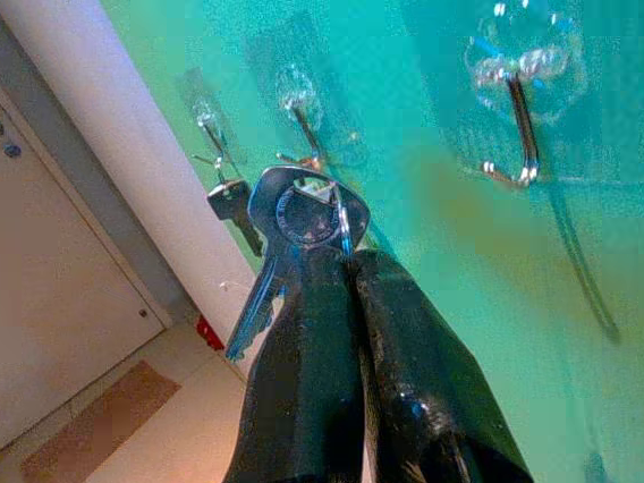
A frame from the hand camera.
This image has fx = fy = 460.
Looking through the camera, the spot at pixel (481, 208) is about 5.2 inches away.
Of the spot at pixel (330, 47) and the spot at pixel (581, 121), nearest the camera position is the spot at pixel (581, 121).
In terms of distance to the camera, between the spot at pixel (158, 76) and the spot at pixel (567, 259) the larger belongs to the spot at pixel (158, 76).
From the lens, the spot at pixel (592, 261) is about 4.5 inches away.
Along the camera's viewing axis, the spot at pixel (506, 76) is 4.0 inches out.
